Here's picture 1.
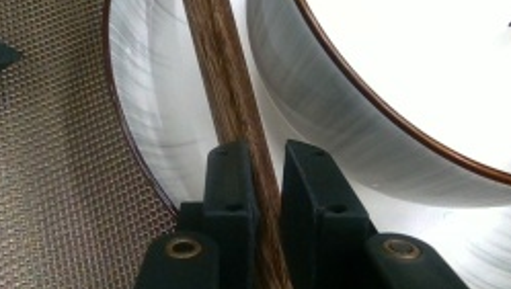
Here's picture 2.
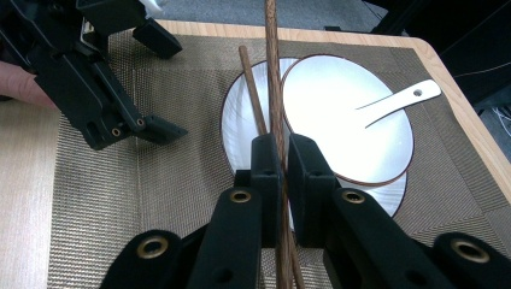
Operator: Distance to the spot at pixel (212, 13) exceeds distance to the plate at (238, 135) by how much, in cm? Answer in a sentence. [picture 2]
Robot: The additional distance from the camera to the spot at pixel (212, 13), beyond the plate at (238, 135), is 102.7 cm.
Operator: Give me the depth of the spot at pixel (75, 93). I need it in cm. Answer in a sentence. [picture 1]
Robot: The spot at pixel (75, 93) has a depth from the camera of 14.8 cm.
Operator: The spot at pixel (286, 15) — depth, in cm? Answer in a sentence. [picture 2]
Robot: The camera is separated from the spot at pixel (286, 15) by 140.0 cm.
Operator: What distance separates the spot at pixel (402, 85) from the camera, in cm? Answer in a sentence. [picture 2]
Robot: The range from the camera to the spot at pixel (402, 85) is 35.4 cm.
